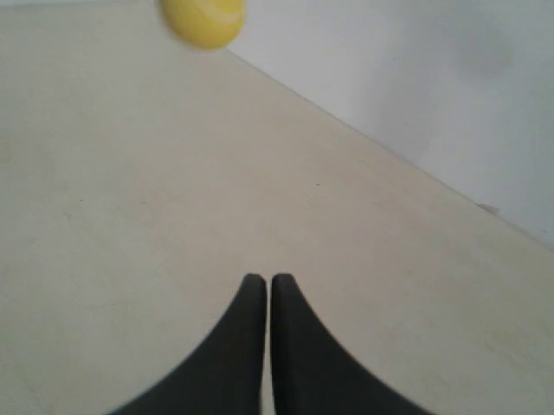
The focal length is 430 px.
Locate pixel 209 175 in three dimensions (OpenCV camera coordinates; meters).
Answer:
(-0.071, -0.013, 0.459)

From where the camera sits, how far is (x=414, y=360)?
1.016 ft

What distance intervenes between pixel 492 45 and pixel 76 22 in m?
0.700

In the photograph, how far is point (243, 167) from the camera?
482 millimetres

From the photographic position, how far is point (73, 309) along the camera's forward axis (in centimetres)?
30.6

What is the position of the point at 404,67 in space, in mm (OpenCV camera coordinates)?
(148, -138, 494)

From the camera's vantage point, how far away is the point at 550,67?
14.74 inches

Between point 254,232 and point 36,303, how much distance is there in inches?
7.06

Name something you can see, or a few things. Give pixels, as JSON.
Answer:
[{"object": "ball", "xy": [203, 19]}]

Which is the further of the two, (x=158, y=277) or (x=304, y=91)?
(x=304, y=91)

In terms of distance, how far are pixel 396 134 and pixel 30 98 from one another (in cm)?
45.9

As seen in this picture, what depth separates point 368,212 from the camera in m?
0.444

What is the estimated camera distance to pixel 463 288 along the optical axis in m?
0.374

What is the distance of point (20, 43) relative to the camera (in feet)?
2.206

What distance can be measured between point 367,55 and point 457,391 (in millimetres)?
385

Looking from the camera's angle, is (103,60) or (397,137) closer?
(397,137)

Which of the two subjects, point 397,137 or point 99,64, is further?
point 99,64

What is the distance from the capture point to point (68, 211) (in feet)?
1.268
